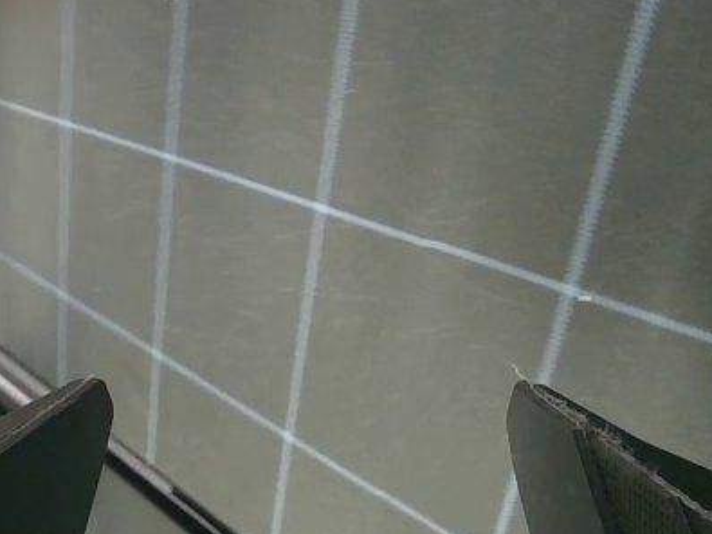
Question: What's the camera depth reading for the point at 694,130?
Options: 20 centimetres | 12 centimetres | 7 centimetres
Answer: 20 centimetres

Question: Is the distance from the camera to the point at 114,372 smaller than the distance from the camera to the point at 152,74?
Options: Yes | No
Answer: No

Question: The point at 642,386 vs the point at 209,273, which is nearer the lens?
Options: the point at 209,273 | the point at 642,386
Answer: the point at 642,386

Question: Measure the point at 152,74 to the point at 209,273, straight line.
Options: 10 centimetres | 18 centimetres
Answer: 10 centimetres

